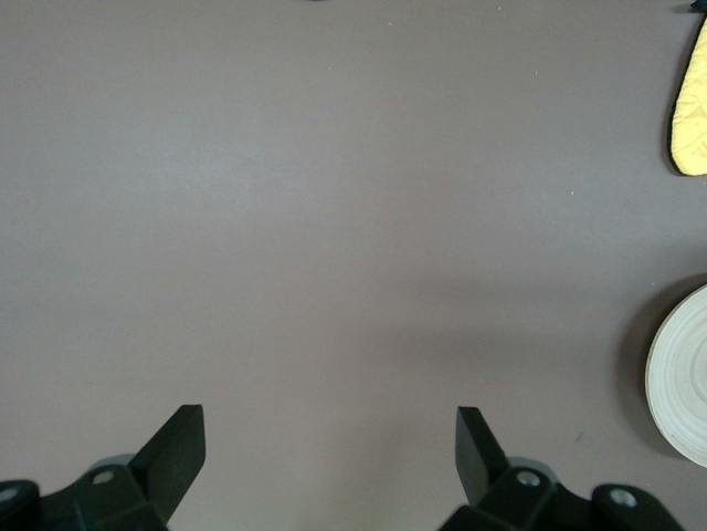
Of the two, the surface at (535, 506) and the surface at (419, 90), which is closest to the camera?
Answer:
the surface at (535, 506)
Please give distance of the surface at (539, 284) from the surface at (255, 448). Roughly is fine.
Answer:
50 cm
How far from the camera would you say the surface at (264, 420) is? Roughly is fine.
Answer:
66 cm
i need the depth for the surface at (255, 448)
Roughly is fine.
Answer:
67 cm
The surface at (539, 284) — depth? Roughly is fine.
Answer:
64 cm
Work out how far the surface at (510, 39) is from the camera's viewpoint. Roughly is fine.
Answer:
60 cm
Estimate depth: the surface at (386, 312). Roughly is fine.
Answer:
64 cm
